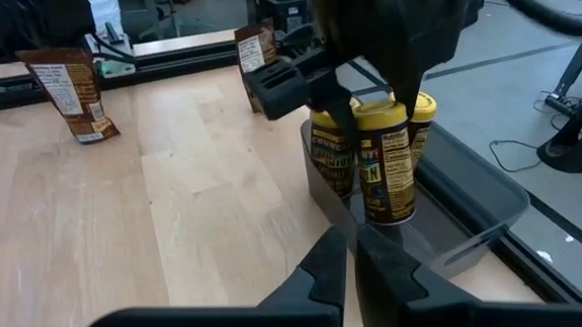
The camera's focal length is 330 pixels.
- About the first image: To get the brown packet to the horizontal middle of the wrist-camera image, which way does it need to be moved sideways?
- Right
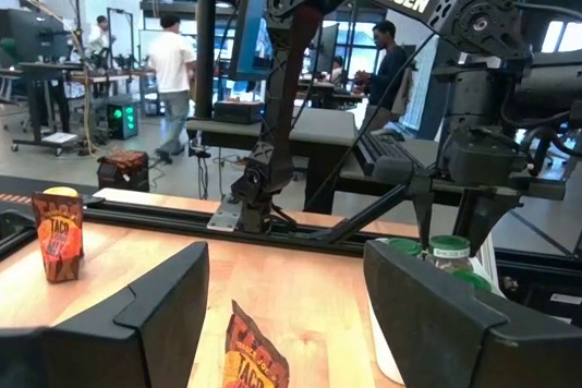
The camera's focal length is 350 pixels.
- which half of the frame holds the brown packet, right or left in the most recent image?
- Left
